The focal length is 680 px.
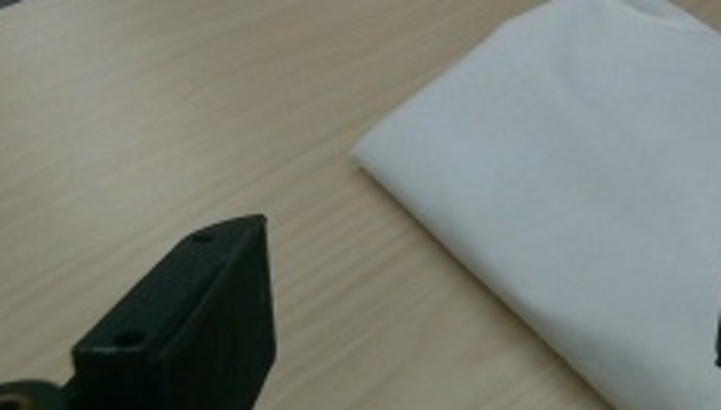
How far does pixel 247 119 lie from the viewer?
322 millimetres

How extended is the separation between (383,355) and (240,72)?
0.181m

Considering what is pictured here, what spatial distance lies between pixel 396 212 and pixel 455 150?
0.117 ft

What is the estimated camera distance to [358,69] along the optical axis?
33.5cm

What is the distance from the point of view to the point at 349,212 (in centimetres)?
27.3

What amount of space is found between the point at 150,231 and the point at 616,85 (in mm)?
195

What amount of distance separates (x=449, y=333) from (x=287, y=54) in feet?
0.613

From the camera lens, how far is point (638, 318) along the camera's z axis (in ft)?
0.631

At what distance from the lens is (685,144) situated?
0.236 meters

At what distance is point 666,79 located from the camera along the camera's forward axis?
0.838 feet

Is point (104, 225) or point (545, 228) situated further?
point (104, 225)

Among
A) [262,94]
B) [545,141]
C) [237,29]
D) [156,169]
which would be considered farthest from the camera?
[237,29]

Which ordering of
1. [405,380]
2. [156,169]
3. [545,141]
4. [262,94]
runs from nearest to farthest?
[405,380] < [545,141] < [156,169] < [262,94]

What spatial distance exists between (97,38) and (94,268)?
168 millimetres

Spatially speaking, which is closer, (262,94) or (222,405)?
(222,405)

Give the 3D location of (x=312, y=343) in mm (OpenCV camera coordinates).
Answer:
(-16, 48, 236)

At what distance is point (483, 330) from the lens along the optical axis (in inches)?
8.89

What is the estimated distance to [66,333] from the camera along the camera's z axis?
0.837 feet

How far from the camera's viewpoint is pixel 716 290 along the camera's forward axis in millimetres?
198

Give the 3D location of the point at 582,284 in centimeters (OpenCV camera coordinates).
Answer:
(7.1, 2.5, 20.8)

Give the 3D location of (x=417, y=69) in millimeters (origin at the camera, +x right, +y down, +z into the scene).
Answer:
(29, -66, 329)

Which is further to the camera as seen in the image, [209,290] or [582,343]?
[582,343]
